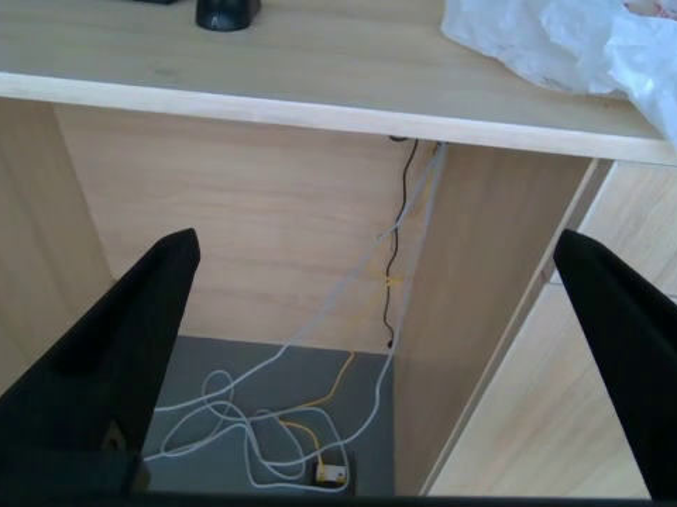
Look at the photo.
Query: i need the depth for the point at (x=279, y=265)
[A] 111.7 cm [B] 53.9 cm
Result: [A]
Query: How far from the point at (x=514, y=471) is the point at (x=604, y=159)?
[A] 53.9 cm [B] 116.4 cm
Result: [A]
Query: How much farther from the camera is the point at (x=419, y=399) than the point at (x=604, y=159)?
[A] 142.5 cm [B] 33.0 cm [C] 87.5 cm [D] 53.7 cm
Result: [D]
